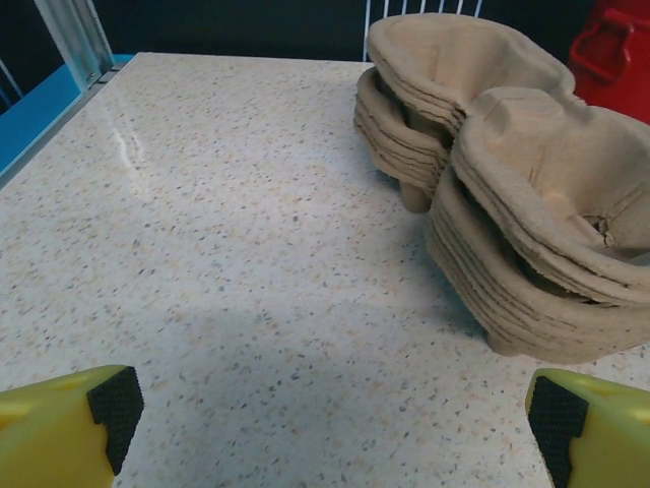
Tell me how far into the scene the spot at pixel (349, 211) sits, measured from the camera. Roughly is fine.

27cm

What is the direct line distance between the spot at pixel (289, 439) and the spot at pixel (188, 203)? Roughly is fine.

17cm

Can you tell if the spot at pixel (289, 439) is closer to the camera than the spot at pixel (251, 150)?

Yes

